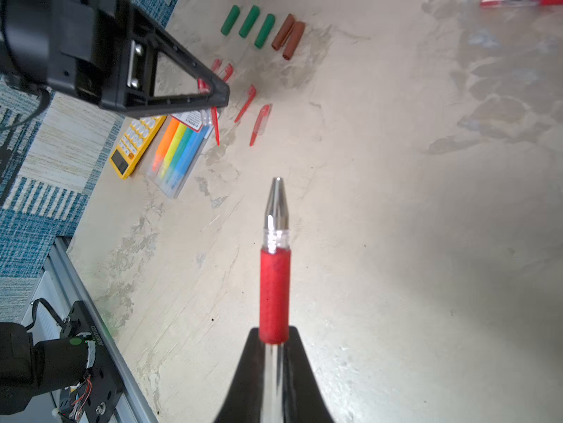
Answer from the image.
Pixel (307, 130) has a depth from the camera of 26.8 cm.
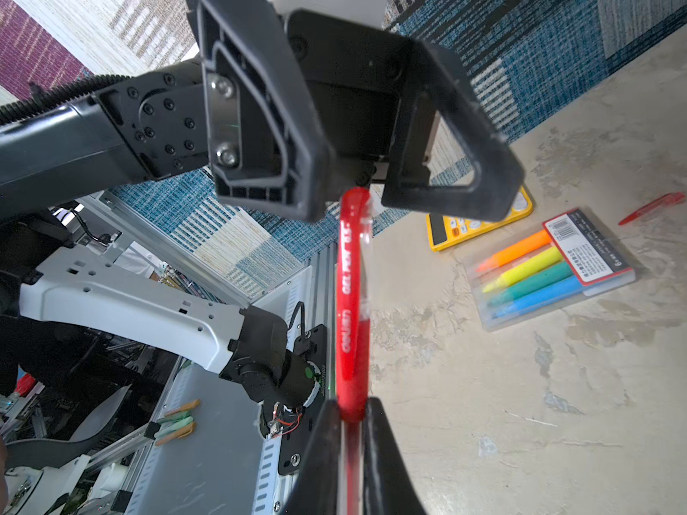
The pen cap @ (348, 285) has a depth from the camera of 7.8 cm.
